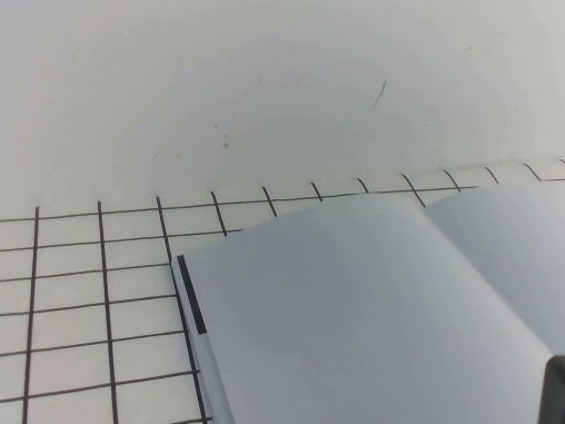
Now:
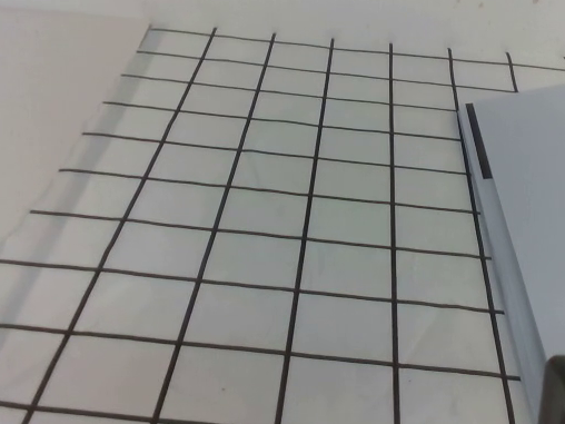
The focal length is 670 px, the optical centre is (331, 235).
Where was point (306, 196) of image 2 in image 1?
[21, 399]
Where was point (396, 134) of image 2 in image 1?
[112, 303]
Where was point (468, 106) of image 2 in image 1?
[179, 258]
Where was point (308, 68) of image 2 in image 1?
[13, 246]
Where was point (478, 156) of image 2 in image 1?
[192, 310]
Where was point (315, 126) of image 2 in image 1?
[25, 313]
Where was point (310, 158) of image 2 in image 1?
[23, 353]
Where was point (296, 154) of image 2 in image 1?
[7, 352]
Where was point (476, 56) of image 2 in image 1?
[184, 200]
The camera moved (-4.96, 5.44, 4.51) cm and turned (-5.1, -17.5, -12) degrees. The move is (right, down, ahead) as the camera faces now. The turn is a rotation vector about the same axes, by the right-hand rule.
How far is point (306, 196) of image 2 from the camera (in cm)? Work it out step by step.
In image 1: (21, 399)
Lens distortion: small
Corrected for the turn = (21, 399) rotated by (5.1, 17.5, 12) degrees = (228, 285)
Disparity in y = 285 - 196 = 89 px
Pixels from centre = 285 - 235 = 50 px
Depth = (focal length * move down - pixels from centre * move ahead) / disparity = (670 * 5.44 - 50 * 4.51) / 89 = (3644.8 - 225.5) / 89 = 3419.3 / 89 = 38.4 cm
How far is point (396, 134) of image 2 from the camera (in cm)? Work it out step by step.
In image 1: (112, 303)
Lens distortion: small
Corrected for the turn = (112, 303) rotated by (5.1, 17.5, 12) degrees = (320, 218)
Disparity in y = 218 - 134 = 84 px
Pixels from centre = 218 - 235 = -17 px
Depth = (focal length * move down - pixels from centre * move ahead) / disparity = (670 * 5.44 - (-17) * 4.51) / 84 = (3644.8 - (-76.67)) / 84 = 3721.47 / 84 = 44.3 cm
